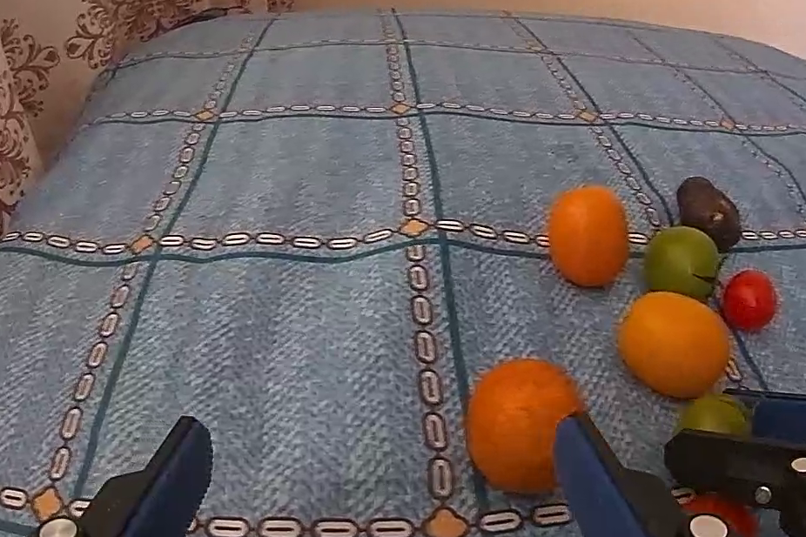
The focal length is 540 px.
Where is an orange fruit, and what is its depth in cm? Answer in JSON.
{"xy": [516, 409], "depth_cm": 13.5}
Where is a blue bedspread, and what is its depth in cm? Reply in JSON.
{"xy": [284, 228], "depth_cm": 24.0}
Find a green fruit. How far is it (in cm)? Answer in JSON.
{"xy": [681, 256], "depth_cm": 19.6}
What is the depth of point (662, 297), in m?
0.176
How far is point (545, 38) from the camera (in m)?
0.458
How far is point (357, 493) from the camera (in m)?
0.150
